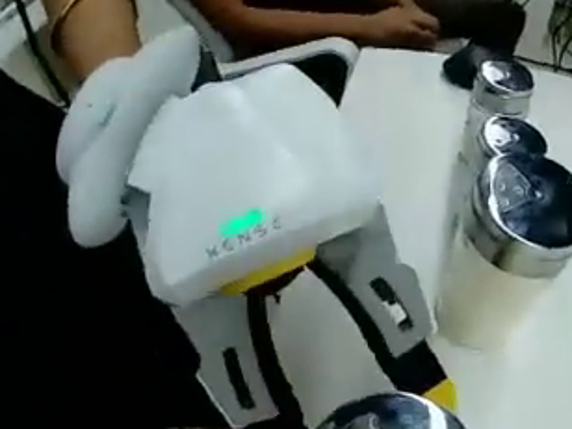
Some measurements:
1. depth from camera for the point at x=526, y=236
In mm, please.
125 mm.
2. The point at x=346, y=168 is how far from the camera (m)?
0.098 m.
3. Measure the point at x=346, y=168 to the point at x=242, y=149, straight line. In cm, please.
2.6 cm.
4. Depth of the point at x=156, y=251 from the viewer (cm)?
9.1 cm.
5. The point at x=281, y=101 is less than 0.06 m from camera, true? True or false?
False.
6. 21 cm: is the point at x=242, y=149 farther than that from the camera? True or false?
False.
